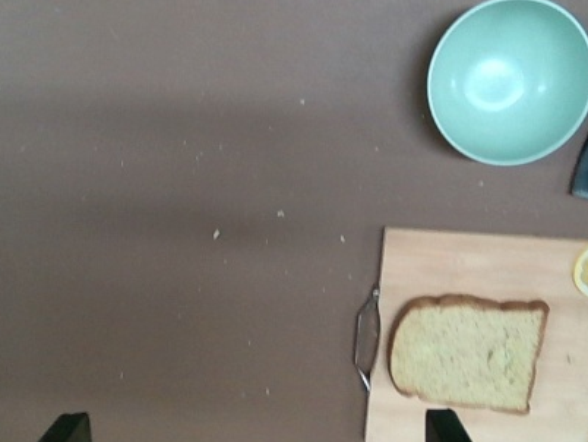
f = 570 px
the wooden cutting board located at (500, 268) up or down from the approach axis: down
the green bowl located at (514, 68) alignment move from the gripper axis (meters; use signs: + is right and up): 0.201, 0.146
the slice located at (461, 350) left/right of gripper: right
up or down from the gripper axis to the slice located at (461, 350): down
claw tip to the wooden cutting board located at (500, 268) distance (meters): 0.422
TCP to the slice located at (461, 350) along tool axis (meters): 0.365
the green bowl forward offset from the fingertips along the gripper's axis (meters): 0.340
